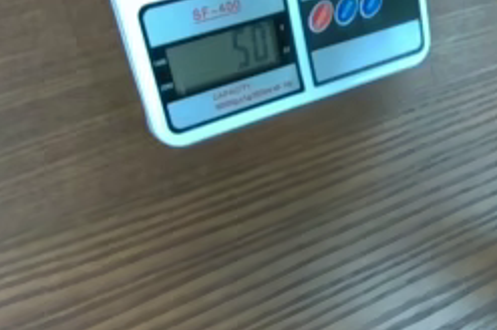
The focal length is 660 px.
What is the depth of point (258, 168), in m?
0.32
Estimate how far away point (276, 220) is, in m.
0.33
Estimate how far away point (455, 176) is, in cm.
37.5
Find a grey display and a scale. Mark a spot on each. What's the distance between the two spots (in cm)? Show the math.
Grey display: at (232, 53), depth ≈ 28.6 cm
Scale: at (272, 19), depth ≈ 29.1 cm
Gap in the image plane ≈ 2.4 cm
Depth gap = 29.1 - 28.6 = 0.5 cm
Straight-line distance = √(gap in the image plane² + depth gap²) = √(2.4² + 0.5²) = 2.5 cm
